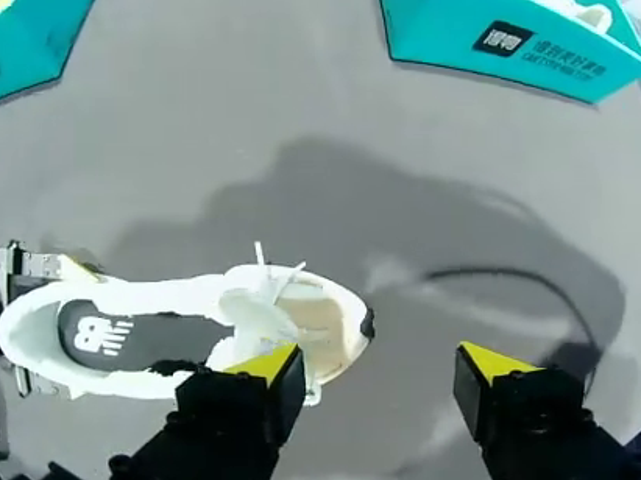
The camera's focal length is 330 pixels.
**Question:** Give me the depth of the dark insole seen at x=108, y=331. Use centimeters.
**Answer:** around 22.2 centimeters

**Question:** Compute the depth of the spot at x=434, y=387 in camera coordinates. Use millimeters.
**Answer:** around 287 millimeters

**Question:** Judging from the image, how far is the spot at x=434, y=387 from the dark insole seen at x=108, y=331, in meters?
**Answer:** around 0.298 meters

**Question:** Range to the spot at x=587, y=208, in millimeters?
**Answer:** around 338 millimeters

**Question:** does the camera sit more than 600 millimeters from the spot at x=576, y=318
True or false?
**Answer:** false

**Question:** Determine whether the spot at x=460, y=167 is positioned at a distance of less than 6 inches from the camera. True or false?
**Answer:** false

